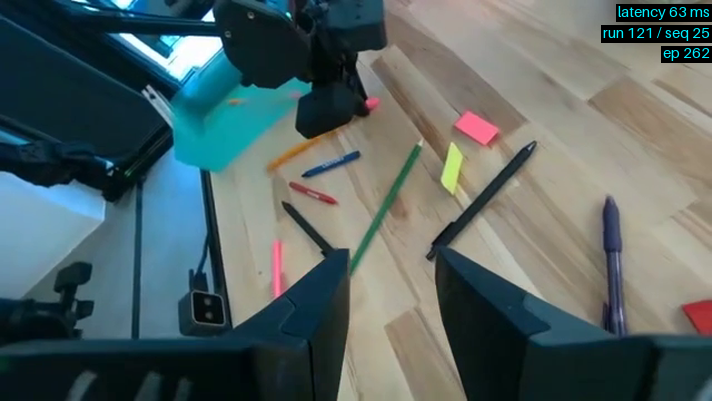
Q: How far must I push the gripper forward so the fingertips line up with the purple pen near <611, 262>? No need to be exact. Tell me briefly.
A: 13 cm from the fingertips.
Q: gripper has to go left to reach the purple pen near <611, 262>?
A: No.
